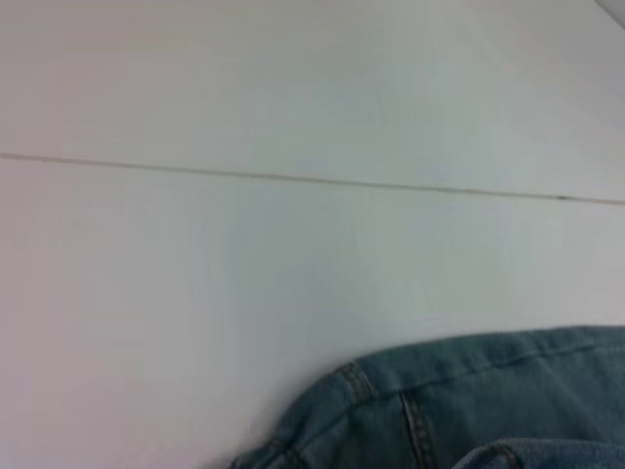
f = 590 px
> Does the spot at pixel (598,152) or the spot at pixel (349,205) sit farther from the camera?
The spot at pixel (598,152)
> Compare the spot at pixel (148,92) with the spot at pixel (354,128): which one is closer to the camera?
The spot at pixel (148,92)
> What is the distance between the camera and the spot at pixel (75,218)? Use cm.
31.0 cm
